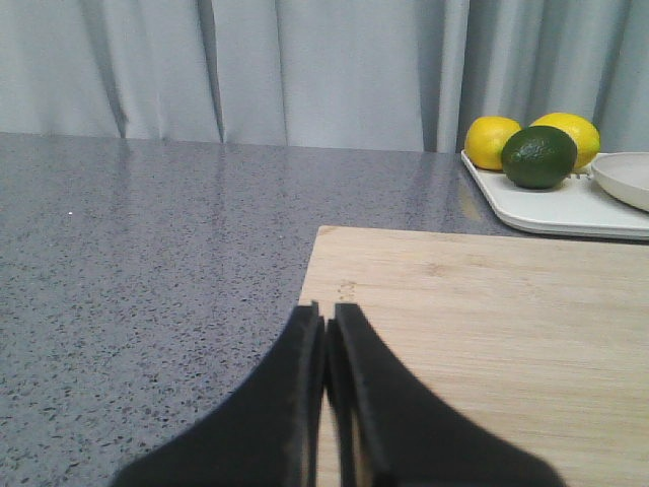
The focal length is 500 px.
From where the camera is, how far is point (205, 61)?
25.87 inches

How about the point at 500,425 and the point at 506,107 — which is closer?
the point at 500,425

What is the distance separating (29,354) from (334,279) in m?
0.165

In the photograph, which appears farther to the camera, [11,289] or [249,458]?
[11,289]

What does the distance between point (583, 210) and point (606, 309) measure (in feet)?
0.718

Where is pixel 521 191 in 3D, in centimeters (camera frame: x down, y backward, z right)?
(-3.1, -52.1, 20.5)

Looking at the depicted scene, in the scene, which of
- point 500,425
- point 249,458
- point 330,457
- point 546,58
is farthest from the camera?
point 546,58

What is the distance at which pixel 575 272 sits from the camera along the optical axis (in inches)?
12.69

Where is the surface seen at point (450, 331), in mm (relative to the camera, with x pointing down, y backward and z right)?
(56, -256, 64)

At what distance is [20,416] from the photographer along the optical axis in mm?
214

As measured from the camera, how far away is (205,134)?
691 mm

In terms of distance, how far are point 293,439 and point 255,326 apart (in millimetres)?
221

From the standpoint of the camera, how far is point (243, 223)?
0.425 m

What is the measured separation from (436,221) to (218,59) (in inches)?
14.83

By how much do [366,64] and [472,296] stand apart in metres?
0.442

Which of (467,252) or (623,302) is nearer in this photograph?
(623,302)

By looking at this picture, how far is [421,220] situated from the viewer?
445 mm

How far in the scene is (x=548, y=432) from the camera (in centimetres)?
19.5

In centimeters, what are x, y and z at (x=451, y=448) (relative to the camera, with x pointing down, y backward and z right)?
(2.9, -6.3, 1.6)

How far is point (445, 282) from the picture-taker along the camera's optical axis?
0.994 feet

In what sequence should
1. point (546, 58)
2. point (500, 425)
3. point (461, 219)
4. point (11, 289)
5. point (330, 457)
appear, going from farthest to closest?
point (546, 58) > point (461, 219) > point (11, 289) > point (500, 425) > point (330, 457)

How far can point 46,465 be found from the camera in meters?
0.191

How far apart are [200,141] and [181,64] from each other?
0.343ft
